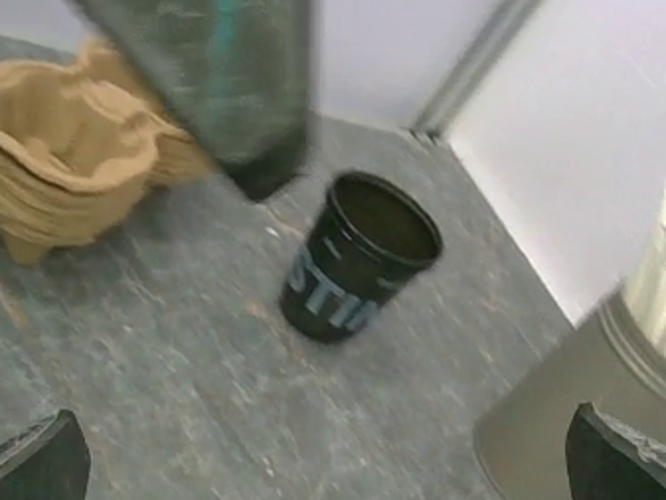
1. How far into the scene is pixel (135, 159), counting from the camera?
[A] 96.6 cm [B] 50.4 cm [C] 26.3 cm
[B] 50.4 cm
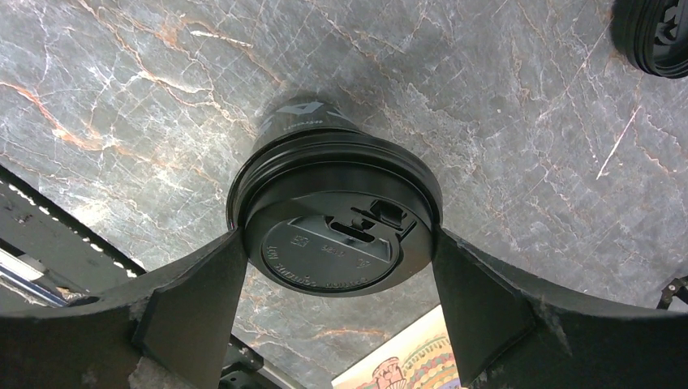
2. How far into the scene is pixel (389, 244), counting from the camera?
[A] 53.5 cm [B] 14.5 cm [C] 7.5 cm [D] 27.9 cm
[B] 14.5 cm
